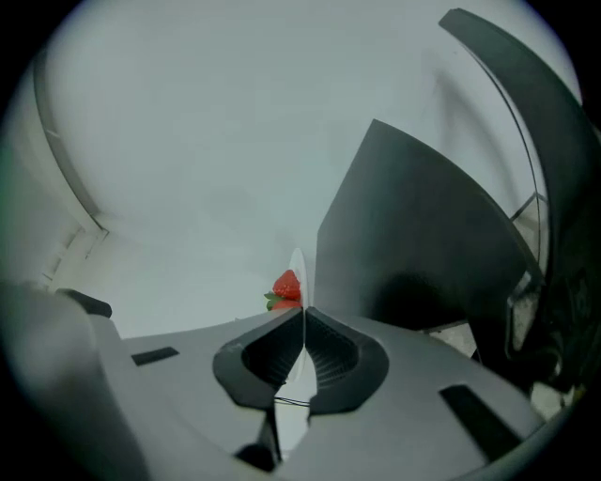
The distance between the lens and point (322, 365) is 79 millimeters.
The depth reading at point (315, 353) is 92 millimeters.
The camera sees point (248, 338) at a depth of 56 millimeters.
